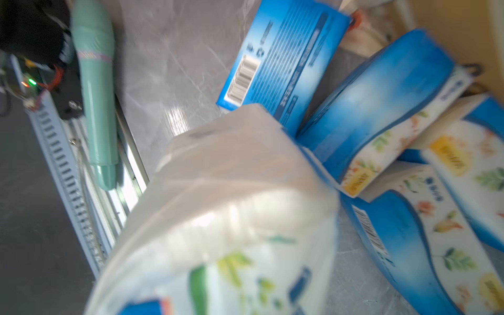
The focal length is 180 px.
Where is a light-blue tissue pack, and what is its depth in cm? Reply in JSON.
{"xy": [296, 32], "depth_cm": 16.9}
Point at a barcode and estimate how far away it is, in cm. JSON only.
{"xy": [240, 84], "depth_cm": 17.4}
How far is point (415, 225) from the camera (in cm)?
15.1
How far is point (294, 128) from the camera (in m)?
0.175
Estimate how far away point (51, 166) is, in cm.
27.3
